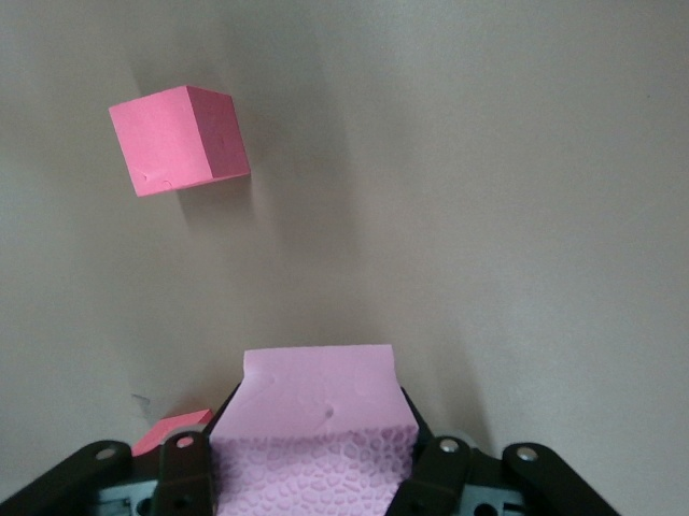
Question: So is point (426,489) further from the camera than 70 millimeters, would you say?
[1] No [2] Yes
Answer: [2] Yes

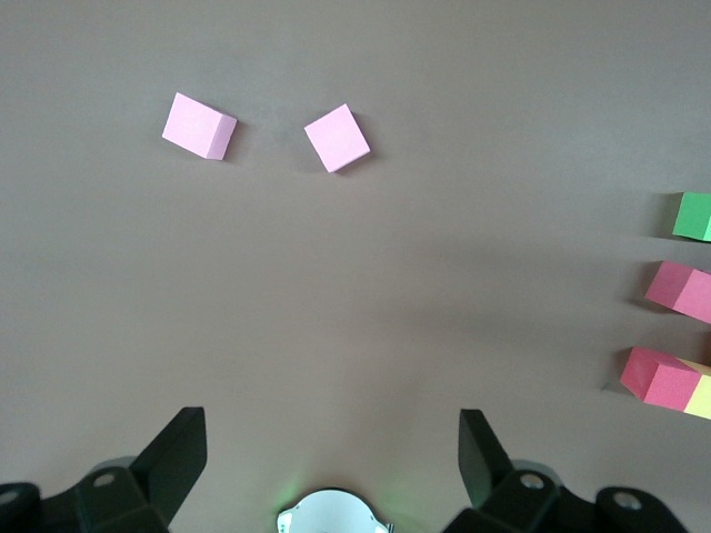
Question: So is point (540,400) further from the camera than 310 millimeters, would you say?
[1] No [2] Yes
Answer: [2] Yes

